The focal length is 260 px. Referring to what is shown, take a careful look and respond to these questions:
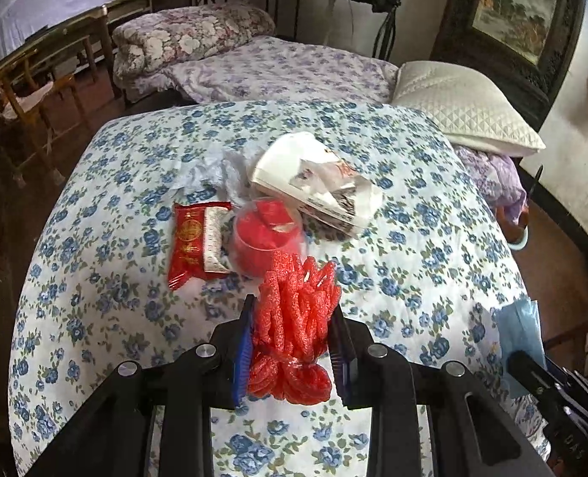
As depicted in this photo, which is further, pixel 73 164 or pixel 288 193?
pixel 73 164

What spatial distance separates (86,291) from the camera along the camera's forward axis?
155mm

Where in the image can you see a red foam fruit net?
(296, 316)

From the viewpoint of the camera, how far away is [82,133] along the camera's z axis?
3.593ft

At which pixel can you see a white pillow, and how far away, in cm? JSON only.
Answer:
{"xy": [459, 104], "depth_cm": 43.8}

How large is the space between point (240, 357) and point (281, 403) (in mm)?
78

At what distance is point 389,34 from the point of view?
3.009 ft

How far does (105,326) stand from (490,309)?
0.298 meters

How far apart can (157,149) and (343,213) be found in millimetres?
215

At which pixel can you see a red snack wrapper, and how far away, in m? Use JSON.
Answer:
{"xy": [194, 244], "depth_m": 0.158}

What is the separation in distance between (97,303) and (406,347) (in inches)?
8.72

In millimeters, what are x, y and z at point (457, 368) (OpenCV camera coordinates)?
(51, 40, 62)

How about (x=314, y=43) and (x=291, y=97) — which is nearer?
(x=291, y=97)

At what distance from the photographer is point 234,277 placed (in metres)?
0.173

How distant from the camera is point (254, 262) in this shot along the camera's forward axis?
164mm

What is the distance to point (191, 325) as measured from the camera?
15.2 cm

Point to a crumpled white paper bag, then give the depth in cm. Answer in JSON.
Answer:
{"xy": [319, 180], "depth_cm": 16.7}

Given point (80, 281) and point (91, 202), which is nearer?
point (80, 281)

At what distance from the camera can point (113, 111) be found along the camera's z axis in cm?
122.6

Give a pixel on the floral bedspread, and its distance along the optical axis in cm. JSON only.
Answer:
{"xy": [120, 295], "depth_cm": 15.7}

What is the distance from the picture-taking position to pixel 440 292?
17.4 cm

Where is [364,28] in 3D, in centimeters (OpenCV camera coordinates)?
(38.8, -114.6, 104.7)
